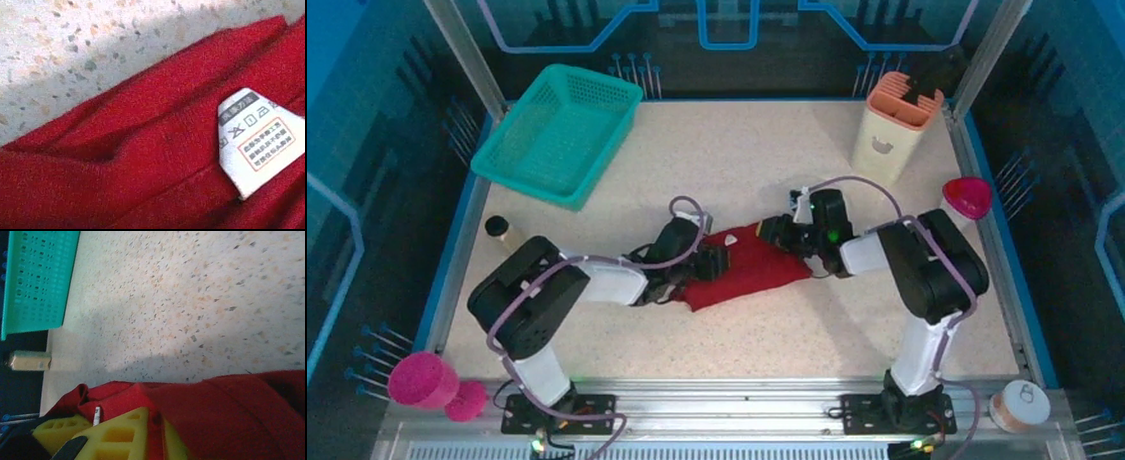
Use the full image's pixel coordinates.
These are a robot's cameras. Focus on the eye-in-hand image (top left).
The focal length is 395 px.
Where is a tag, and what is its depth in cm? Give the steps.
Position in the image: (264, 143)
Endpoints: (228, 98), (284, 168)
Apparent size = √((284 − 228)² + (168 − 98)²) = 90 px
Real size ≈ 2.4 cm
Depth = focal length × real size ÷ apparent size = 395 × 2.4 ÷ 90 = 10.5 cm
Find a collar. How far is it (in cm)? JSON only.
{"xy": [160, 189], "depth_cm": 10.0}
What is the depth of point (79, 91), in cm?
11.4
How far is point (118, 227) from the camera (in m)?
0.09
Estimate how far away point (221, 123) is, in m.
0.10
